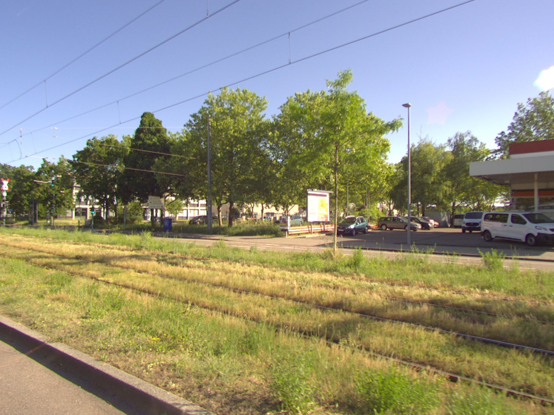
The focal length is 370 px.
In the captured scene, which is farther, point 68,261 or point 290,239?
point 290,239

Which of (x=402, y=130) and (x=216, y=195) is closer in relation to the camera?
(x=402, y=130)

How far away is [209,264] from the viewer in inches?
482

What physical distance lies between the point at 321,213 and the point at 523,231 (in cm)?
1559

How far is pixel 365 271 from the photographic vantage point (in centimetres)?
1056

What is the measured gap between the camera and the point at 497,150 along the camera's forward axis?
57.9 meters

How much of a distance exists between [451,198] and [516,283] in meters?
46.3

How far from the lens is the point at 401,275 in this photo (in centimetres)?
988

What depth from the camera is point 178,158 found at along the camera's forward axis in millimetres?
37703

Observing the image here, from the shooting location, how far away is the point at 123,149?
5397 centimetres

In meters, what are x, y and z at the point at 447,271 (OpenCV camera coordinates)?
(4.64, 1.69, 10.52)

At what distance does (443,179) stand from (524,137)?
1516cm

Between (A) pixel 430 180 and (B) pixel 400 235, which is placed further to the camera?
(A) pixel 430 180

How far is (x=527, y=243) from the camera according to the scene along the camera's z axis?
73.1 ft

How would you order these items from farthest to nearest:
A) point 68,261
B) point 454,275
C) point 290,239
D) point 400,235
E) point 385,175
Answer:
1. point 385,175
2. point 400,235
3. point 290,239
4. point 68,261
5. point 454,275

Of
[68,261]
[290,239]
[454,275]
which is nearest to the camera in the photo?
[454,275]

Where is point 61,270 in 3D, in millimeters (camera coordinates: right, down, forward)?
(-6545, 1856, 10918)

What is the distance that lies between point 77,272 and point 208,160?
28.1 metres

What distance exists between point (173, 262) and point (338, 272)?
20.5 feet

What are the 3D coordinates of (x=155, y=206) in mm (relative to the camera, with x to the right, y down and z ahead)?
(-14431, -131, 43182)

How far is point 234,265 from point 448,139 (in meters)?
51.8

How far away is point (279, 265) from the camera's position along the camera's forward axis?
1239cm

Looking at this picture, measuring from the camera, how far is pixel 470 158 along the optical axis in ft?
184
